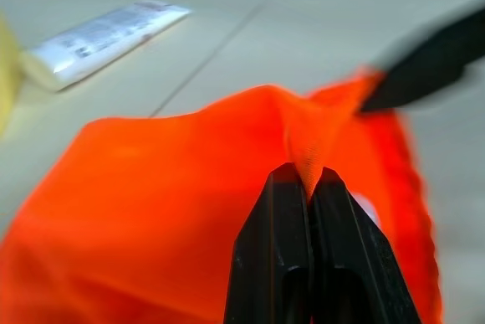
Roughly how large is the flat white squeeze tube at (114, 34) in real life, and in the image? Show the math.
Physical size ≈ 15.8 cm
Endpoints: (29, 77), (174, 5)
Apparent size = sqrt((174 - 29)^2 + (77 - 5)^2) = 162 px
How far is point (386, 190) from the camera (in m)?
0.18
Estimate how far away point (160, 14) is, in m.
0.33
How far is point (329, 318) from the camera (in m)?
0.06
